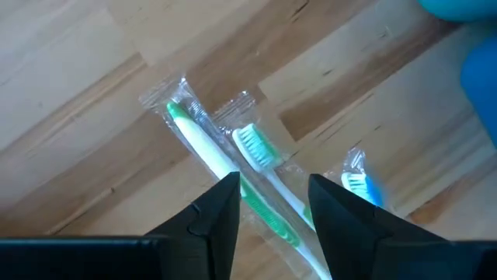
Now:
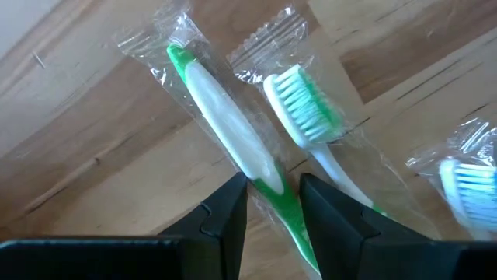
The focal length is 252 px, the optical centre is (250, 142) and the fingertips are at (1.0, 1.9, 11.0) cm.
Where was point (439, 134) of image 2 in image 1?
[338, 158]
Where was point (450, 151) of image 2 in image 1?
[345, 167]
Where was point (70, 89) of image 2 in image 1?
[97, 138]
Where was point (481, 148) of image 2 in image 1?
[358, 164]
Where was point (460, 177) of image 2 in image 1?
[351, 182]
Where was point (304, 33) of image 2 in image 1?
[254, 105]
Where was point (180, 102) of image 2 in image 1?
[182, 140]
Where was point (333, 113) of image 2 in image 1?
[275, 150]
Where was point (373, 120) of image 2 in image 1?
[301, 152]
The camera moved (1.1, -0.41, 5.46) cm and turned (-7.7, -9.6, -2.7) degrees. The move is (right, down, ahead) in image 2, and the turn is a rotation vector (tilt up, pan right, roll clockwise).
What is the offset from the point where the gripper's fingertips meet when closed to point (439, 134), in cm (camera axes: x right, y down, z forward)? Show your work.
Same point in image 1: (338, 158)
Lens distortion: small
With the camera's turn undone = (338, 158) rotated by (7.7, 9.6, 2.7) degrees = (389, 129)
Disparity in x = 389 − 439 = -50 px
Pixels from centre = 389 − 250 = 139 px
Depth = (focal length × move right − pixels from centre × move ahead) / disparity = (252 × 1.1 − 139 × 5.46) / (-50) = (277.2 − 758.94) / (-50) = -481.74 / (-50) = 9.6 cm
Right of the camera = (x − centre x) × depth / focal length = (439 − 250) × 9.6 / 252 = 7.2 cm
Down from the camera = (y − centre y) × depth / focal length = (134 − 142) × 9.6 / 252 = -0.3 cm
Offset = (right, down, depth) − fingertips = (7.2, -0.3, 9.6) − (1.0, 1.9, 11.0) = (6.2, -2.2, -1.4) cm
Between the fingers? no
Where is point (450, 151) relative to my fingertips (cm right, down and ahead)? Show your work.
Same point in image 1: (345, 167)
Lens distortion: small
With the camera's turn undone = (345, 167) rotated by (7.7, 9.6, 2.7) degrees = (396, 139)
Disparity in x = 396 − 450 = -54 px
Pixels from centre = 396 − 250 = 146 px
Depth = (focal length × move right − pixels from centre × move ahead) / disparity = (252 × 1.1 − 146 × 5.46) / (-54) = (277.2 − 797.16) / (-54) = -519.96 / (-54) = 9.6 cm
Right of the camera ≈ 7.8 cm
Down from the camera ≈ 0.3 cm
Offset = (right, down, depth) − fingertips = (7.8, 0.3, 9.6) − (1.0, 1.9, 11.0) = (6.8, -1.6, -1.4) cm
Between the fingers? no
